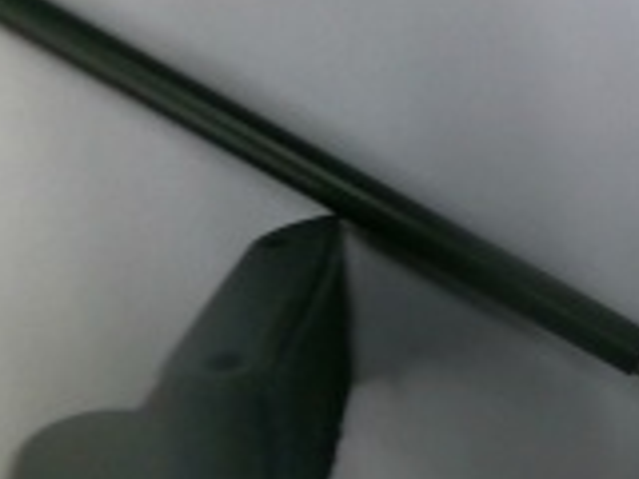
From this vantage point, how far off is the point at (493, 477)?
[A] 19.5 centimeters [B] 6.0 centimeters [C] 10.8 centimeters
[C] 10.8 centimeters
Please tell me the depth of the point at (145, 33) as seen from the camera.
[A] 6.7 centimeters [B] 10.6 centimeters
[B] 10.6 centimeters
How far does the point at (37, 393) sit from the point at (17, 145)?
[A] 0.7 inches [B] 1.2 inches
[B] 1.2 inches
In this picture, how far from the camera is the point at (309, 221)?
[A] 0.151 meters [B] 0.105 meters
[B] 0.105 meters
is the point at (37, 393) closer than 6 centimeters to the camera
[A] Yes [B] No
[B] No
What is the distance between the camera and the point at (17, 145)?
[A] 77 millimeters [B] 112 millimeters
[B] 112 millimeters
